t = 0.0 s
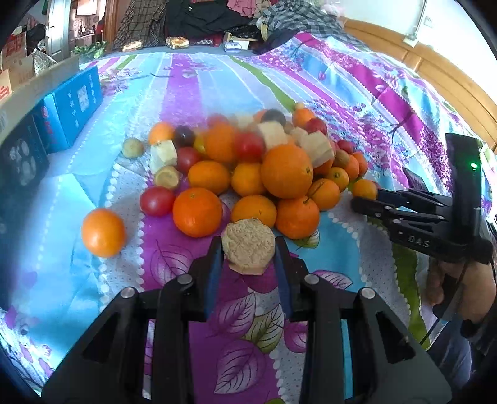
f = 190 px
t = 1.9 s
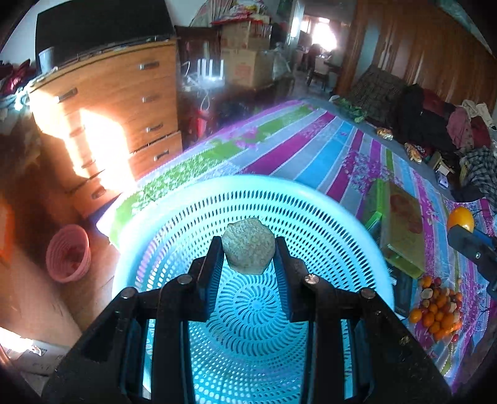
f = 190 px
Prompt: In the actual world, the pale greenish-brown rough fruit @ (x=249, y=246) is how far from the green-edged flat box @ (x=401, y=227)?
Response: 34.3 cm

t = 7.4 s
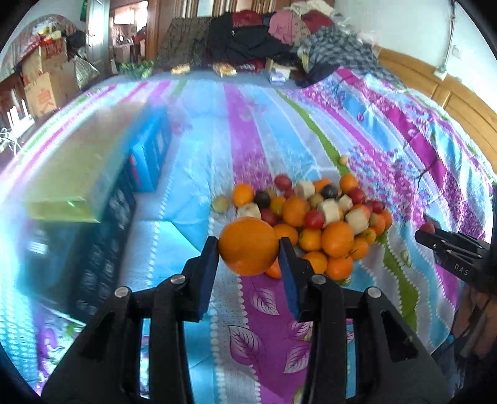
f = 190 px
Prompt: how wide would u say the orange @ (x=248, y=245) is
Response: 3.6 cm

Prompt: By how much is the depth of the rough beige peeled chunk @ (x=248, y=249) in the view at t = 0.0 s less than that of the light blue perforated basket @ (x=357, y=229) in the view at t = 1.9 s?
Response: 14.4 cm

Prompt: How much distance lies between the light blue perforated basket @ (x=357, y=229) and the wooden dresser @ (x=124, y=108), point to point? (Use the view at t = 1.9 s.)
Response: 99.4 cm

